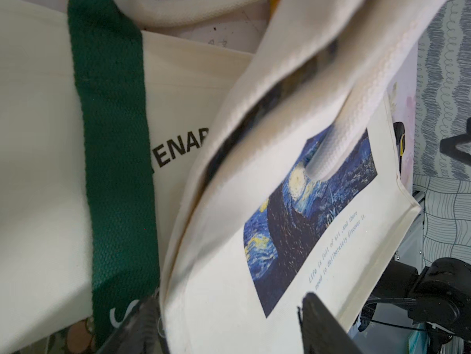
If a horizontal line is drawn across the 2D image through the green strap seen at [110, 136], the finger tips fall below it.
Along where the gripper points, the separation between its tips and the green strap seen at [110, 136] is 67 millimetres.
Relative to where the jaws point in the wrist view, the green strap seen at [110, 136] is 36 millimetres up.
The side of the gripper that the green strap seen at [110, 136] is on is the left.
